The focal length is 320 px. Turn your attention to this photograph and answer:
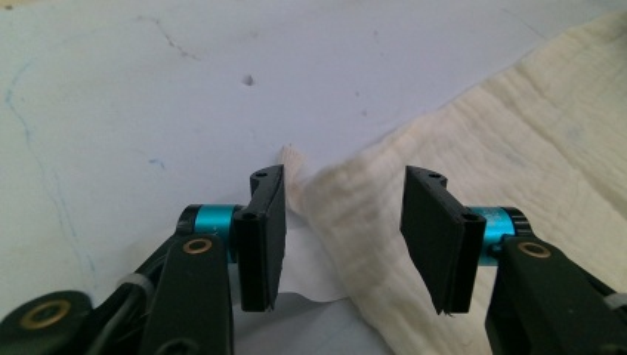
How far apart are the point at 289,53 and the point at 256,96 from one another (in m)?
0.04

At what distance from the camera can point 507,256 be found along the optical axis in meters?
0.07

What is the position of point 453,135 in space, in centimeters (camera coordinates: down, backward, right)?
(-2.1, -16.2, 7.1)

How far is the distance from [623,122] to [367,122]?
16.3 centimetres

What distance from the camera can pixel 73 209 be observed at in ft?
0.38

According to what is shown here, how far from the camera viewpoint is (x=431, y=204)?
0.08m

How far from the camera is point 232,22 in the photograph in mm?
177

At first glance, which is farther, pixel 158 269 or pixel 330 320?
pixel 330 320

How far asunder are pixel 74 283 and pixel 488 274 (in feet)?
0.46

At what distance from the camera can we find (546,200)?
0.495 feet

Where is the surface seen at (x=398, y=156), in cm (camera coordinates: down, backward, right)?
(-1.0, -15.0, 4.1)

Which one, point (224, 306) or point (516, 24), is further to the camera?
point (516, 24)

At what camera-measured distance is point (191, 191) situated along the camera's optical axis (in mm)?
126

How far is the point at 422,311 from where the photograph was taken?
117 mm

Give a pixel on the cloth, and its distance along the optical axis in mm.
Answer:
[355,215], 132 mm

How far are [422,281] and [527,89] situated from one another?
0.469 ft

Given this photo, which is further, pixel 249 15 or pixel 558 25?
pixel 558 25

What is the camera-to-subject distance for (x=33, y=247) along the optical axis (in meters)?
0.11
